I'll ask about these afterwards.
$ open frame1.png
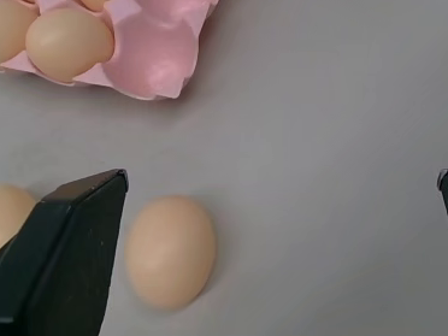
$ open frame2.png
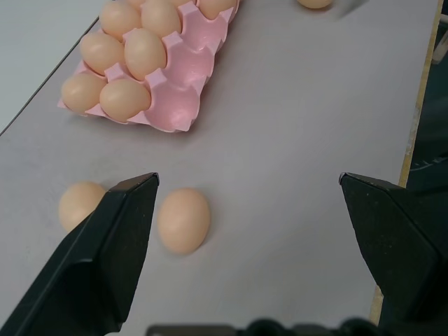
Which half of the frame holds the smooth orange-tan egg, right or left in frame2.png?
Left

